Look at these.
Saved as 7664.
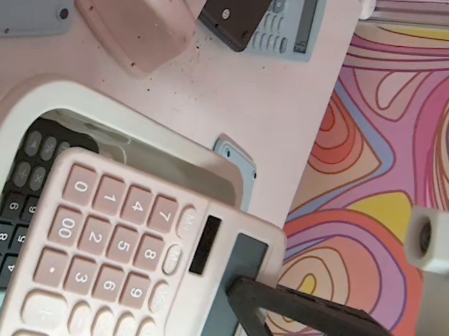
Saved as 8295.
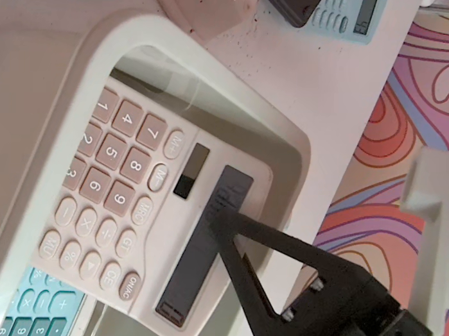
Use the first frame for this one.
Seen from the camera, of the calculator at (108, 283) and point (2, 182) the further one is the calculator at (108, 283).
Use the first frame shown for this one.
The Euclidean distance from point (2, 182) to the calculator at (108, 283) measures 97 mm.
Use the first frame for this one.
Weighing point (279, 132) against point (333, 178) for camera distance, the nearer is point (279, 132).
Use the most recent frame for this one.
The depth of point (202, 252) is 283 mm.
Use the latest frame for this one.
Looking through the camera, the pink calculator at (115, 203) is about 252 mm away.
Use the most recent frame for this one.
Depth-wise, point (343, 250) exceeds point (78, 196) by 641 mm.
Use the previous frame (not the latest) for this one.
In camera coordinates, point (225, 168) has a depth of 298 mm.
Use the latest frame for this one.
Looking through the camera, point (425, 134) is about 866 mm away.
